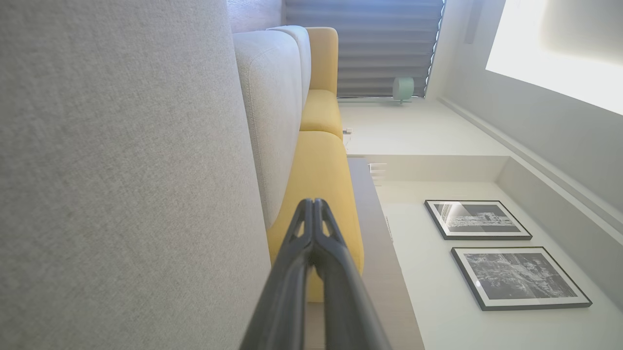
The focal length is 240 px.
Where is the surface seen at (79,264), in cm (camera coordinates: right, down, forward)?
(-12.6, 4.3, 12.4)

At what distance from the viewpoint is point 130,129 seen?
0.15 m

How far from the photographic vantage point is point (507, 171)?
2.07 m

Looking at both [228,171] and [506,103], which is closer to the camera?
[228,171]

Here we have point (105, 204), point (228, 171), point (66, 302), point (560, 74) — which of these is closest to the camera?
point (66, 302)

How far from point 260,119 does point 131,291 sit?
0.52m

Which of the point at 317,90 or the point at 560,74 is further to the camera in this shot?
the point at 317,90

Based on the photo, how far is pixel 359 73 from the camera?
352.6cm

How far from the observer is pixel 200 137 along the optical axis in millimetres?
239

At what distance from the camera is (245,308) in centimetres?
36.7

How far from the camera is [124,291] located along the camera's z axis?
15.2cm

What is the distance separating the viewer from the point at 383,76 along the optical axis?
3.54 m

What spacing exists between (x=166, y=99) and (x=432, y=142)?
2.52 metres

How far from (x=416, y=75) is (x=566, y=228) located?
2.79m

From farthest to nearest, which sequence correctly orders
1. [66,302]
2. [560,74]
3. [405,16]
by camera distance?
[405,16], [560,74], [66,302]

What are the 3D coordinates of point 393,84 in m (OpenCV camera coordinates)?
(1.125, -1.392, 3.259)

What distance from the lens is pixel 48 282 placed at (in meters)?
0.11

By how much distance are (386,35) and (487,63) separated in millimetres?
1334

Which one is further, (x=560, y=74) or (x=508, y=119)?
(x=508, y=119)

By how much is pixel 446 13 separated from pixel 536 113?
1.92 m

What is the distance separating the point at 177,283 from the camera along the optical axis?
205 mm

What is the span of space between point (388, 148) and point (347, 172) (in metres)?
1.03

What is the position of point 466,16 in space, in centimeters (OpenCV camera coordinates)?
(204.6, -224.1, 303.1)
